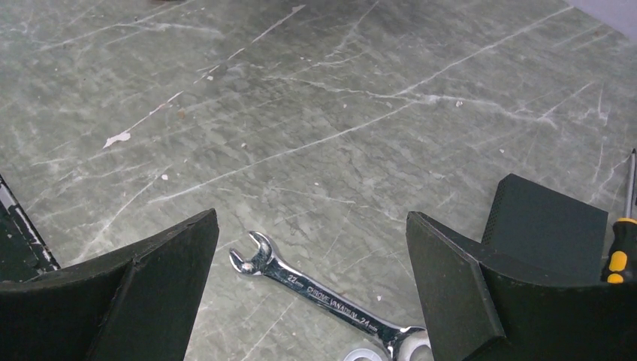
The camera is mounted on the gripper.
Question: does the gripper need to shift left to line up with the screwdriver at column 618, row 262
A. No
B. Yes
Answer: A. No

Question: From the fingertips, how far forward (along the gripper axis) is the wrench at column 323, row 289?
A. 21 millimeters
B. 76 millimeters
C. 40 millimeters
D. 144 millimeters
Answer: C. 40 millimeters

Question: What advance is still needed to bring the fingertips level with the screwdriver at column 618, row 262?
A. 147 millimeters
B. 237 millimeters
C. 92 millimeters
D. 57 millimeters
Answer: D. 57 millimeters

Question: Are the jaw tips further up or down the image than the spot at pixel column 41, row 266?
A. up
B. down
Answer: A. up

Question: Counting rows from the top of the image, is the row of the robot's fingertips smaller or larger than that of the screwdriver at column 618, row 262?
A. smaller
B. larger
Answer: A. smaller

